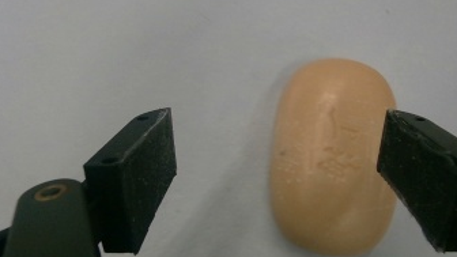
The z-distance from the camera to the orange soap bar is 126 millimetres.
